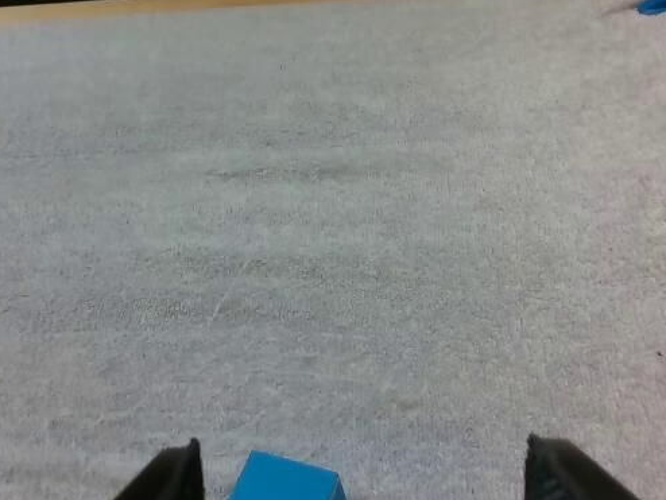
Seen from the camera, pixel [498, 364] lies at a depth of 400 mm.
The direct distance between pixel [117, 233] and pixel [498, 364] works out to 249 mm.
The z-distance from the camera to pixel [51, 311] is 466 mm.
The 3D distance between pixel [460, 404] and pixel [266, 77] comes to 327 mm.
The vector from pixel [51, 311] to pixel [616, 121] has a length of 362 mm.
In this image, the depth of pixel [460, 404] is roughly 385 mm.
From the viewpoint of this photo, pixel [266, 77] is 618 mm away.
In camera coordinates, pixel [117, 233] has a depth of 509 mm.
